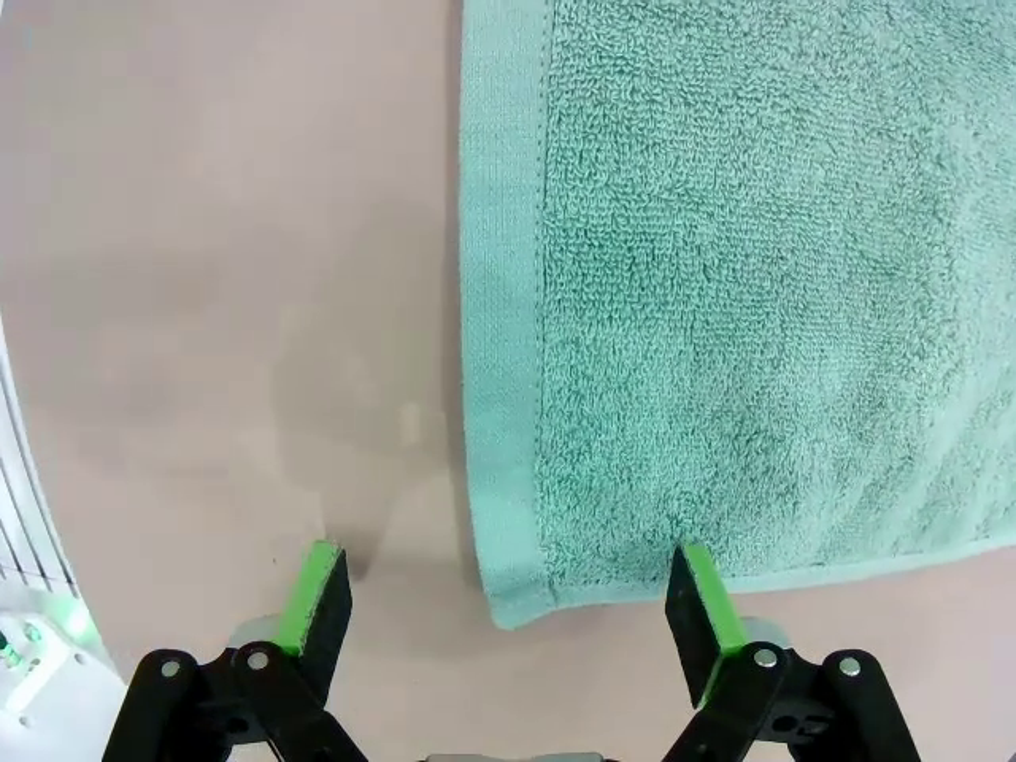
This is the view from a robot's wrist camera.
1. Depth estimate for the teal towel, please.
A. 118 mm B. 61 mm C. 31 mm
A
